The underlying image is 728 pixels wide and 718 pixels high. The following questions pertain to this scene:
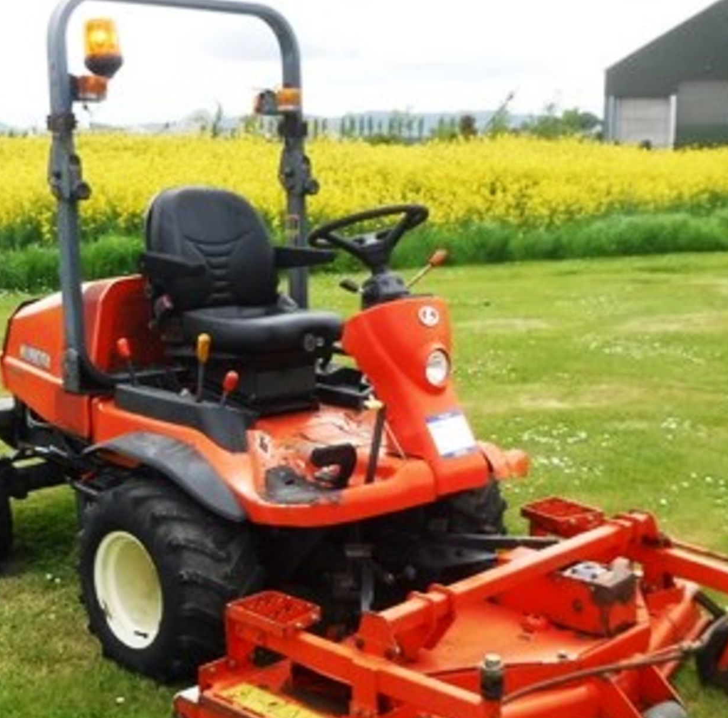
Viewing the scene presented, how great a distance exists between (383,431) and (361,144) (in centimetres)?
1954

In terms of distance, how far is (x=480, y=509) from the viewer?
473 cm

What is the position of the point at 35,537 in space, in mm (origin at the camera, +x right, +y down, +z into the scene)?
(-1421, 772, 5891)

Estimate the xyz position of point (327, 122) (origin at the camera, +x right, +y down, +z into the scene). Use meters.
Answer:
(-0.72, -4.69, 27.61)

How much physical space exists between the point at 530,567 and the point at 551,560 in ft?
0.35

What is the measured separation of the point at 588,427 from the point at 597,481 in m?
1.12

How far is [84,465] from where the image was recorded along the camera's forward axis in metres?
5.28

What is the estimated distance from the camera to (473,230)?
1585 cm

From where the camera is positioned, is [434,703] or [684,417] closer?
[434,703]

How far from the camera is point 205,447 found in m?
4.40

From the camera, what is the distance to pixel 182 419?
4531mm

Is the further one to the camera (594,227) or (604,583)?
(594,227)

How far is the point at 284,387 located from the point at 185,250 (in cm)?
60

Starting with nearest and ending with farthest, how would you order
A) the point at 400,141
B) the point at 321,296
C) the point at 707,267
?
1. the point at 321,296
2. the point at 707,267
3. the point at 400,141

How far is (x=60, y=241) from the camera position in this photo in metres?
4.89

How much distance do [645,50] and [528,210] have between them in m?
24.6

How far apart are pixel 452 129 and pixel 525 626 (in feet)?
76.8

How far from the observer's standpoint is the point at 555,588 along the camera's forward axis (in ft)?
13.8

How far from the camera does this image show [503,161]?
1983 centimetres

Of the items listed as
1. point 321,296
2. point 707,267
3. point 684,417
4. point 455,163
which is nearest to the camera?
point 684,417

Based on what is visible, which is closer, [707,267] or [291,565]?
[291,565]

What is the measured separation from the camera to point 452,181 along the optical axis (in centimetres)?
1829

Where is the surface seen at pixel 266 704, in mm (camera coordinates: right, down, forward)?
(-271, 960, 3791)
